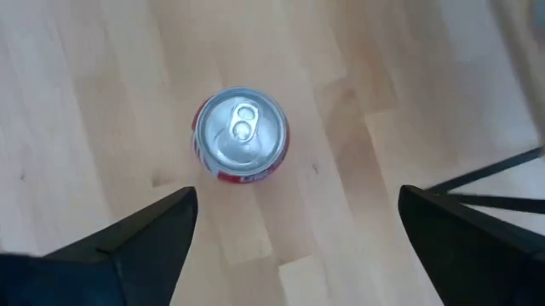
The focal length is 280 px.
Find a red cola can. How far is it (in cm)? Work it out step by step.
Pixel: (241, 130)
Edge pixels: (207, 101), (275, 169)
Span in pixels = √((275 - 207)² + (169 - 101)²) = 96 px
Real span ≈ 5.7 cm
Depth = focal length · real span / span in pixels = 280 · 5.7 / 96 = 16.6 cm
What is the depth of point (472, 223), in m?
0.072
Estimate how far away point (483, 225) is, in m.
0.071
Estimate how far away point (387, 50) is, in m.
0.316
